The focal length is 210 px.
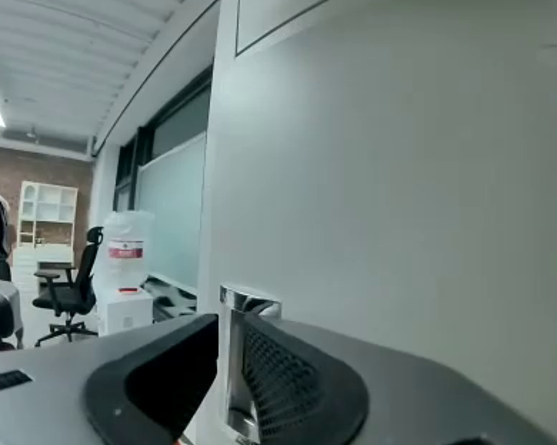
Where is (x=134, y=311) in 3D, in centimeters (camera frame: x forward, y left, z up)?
(99.9, 78.3, -52.6)

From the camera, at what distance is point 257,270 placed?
13.1cm

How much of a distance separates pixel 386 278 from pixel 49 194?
4.486m

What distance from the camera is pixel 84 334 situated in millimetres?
1547

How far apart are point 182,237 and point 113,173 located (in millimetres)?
2278

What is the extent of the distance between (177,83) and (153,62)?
0.960ft

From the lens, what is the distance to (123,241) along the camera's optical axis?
97.4 cm

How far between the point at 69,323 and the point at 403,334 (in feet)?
8.688

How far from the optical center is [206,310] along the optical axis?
147 mm

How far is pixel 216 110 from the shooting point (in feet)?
0.511

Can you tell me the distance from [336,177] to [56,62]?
2.780 meters

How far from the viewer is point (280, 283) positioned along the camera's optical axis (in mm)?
124

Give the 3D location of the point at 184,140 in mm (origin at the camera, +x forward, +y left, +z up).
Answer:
(1752, 838, 757)

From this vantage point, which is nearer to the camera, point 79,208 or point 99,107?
point 99,107

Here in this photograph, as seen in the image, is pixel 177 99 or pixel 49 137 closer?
pixel 177 99

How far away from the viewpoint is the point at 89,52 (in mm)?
1125

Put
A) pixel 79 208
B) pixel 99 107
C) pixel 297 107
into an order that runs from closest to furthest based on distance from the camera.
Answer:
pixel 297 107
pixel 99 107
pixel 79 208

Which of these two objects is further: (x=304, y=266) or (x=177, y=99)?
(x=177, y=99)

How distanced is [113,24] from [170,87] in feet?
2.484

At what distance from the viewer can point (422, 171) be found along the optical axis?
78 mm

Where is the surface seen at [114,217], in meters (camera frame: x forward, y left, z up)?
(0.973, 0.896, 0.016)

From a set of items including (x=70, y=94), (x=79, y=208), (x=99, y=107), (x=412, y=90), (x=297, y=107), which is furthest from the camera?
(x=79, y=208)

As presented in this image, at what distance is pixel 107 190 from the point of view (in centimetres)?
260.6
